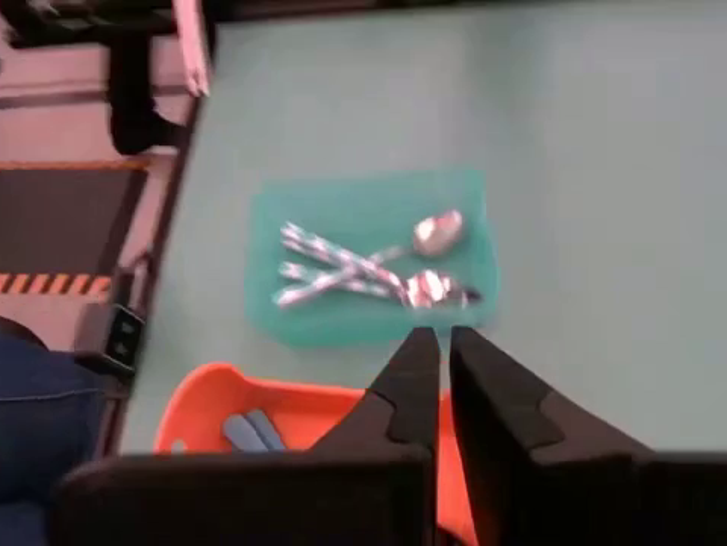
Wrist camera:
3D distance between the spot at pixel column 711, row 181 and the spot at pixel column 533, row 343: 0.23 m
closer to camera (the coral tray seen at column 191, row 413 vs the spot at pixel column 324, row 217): the coral tray seen at column 191, row 413
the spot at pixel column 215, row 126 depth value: 0.54 m
